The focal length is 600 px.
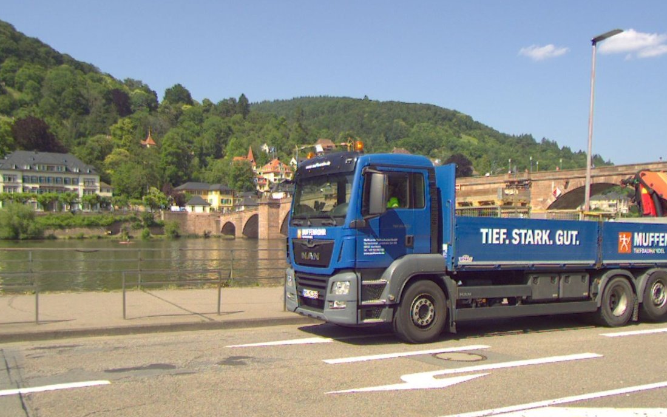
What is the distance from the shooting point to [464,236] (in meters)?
10.5

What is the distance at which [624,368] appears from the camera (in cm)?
746

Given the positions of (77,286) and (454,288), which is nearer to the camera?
(454,288)

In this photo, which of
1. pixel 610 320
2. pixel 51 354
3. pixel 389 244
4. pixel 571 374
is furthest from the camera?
pixel 610 320

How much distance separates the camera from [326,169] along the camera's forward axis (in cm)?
1036

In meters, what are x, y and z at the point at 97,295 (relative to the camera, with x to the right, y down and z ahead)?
(-5.37, 1.88, 13.09)

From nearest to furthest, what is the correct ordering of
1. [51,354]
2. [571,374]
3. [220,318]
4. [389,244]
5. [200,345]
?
[571,374], [51,354], [200,345], [389,244], [220,318]

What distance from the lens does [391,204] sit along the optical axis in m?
9.86

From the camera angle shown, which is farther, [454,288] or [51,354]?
[454,288]

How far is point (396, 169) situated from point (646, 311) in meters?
7.74

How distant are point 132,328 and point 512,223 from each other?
7.04 m

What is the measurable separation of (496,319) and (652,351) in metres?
3.60

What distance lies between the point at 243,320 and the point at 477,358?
5.04 meters

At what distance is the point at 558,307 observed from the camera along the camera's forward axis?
47.5 feet

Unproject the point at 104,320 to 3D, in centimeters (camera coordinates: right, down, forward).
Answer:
(-408, 191, 1022)

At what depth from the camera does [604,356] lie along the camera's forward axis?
27.3ft

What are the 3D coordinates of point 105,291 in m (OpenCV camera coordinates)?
(-5.41, 1.89, 13.69)

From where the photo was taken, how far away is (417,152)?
33.7 ft

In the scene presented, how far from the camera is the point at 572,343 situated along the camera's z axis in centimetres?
926

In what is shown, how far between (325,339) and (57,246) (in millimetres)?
8066

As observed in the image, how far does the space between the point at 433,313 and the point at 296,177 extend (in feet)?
11.3

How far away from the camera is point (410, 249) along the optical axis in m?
9.89
